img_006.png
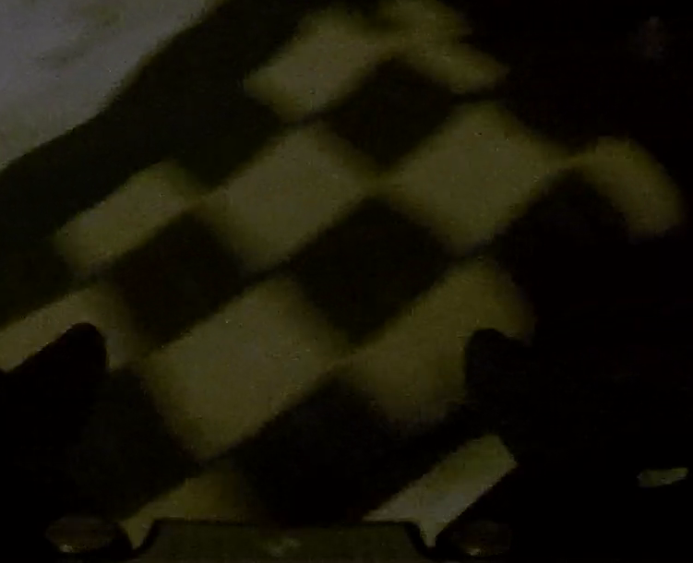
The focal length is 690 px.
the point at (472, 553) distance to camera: 0.07 metres
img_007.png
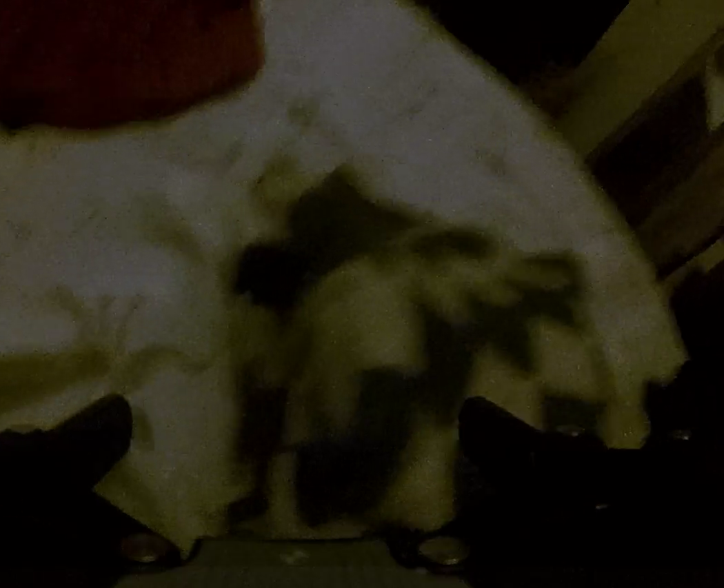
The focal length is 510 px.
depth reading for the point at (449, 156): 0.48 metres
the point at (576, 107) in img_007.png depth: 1.93 metres
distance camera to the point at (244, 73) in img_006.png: 0.32 metres
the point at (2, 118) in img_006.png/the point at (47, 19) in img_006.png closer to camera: the point at (2, 118) in img_006.png
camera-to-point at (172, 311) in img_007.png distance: 0.20 metres
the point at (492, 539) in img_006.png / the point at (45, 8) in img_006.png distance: 0.53 metres
